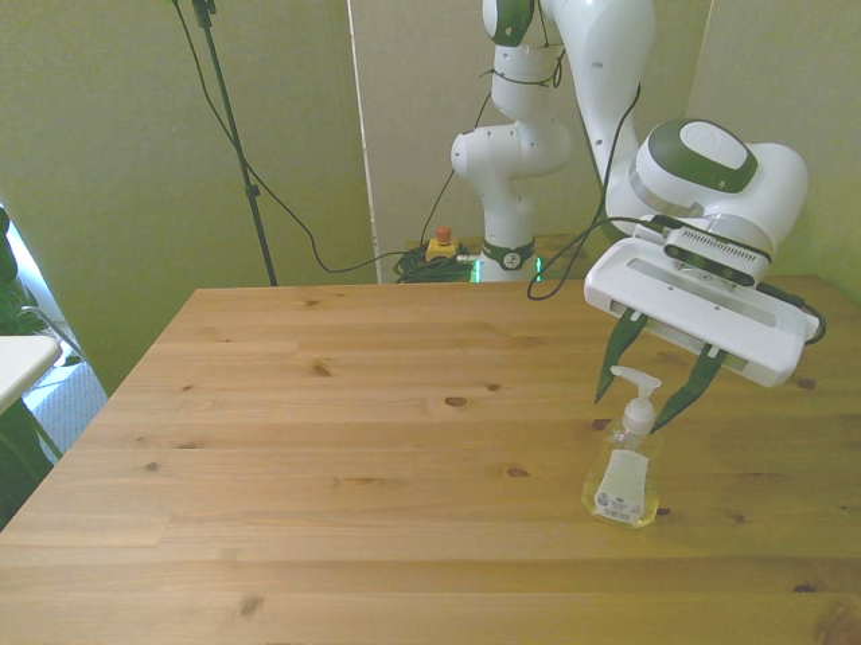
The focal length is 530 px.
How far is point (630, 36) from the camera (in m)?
0.623
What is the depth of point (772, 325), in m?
0.471
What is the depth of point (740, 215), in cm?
51.2
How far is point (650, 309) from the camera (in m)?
0.504
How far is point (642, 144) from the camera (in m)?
0.558
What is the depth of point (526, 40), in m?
0.796
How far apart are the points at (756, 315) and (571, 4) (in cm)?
43.4
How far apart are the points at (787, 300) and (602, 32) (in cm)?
37.2
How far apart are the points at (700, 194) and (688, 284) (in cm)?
9.6
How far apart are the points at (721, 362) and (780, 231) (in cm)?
16.2
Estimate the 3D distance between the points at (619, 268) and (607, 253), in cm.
2.0
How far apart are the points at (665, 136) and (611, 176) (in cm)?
13.3
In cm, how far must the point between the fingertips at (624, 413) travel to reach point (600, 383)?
3.3
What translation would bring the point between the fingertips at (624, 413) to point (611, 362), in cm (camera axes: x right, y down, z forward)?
-0.6, -4.5, 1.7
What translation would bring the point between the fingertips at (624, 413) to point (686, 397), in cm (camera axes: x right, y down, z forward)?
4.9, -1.6, -1.4
